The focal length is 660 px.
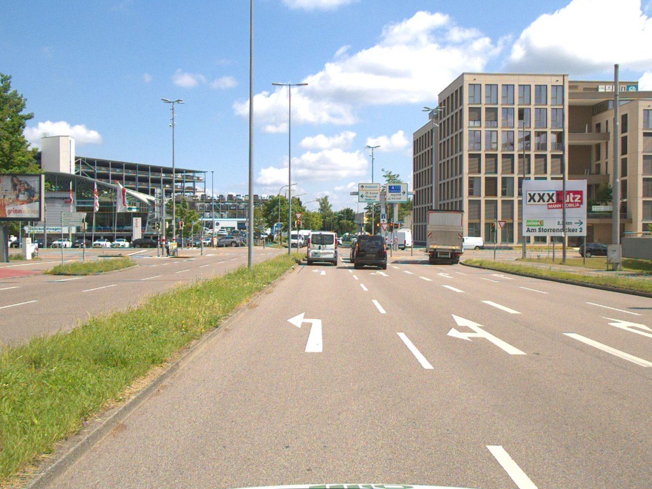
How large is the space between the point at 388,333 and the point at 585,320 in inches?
180

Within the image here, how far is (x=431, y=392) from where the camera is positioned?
6821 millimetres

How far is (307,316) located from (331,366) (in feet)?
17.4

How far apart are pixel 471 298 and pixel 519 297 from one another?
1.47 m

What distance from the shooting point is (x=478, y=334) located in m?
10.9

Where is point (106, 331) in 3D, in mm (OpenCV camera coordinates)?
(-2743, 1044, 8245)

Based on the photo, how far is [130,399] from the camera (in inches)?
230

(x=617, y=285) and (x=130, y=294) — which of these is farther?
(x=617, y=285)

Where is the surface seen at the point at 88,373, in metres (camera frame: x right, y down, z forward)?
(-2.18, 1.13, 6.05)

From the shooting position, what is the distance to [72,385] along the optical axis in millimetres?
5640

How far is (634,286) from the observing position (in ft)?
69.5

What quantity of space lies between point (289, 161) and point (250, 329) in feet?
122

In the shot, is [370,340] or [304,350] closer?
[304,350]

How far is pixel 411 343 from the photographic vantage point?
10038 millimetres

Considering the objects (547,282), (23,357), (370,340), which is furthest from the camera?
(547,282)

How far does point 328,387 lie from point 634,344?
5643 millimetres

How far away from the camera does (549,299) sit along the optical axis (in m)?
17.5

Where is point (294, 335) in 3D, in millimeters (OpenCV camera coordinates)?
(-501, 1397, 10545)

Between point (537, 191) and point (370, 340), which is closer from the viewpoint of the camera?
point (370, 340)

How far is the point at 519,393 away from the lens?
22.2 ft

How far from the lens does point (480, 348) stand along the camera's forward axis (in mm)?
9608

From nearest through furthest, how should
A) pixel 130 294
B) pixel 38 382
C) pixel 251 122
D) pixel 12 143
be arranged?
pixel 38 382
pixel 130 294
pixel 251 122
pixel 12 143

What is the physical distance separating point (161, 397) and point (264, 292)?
1136cm
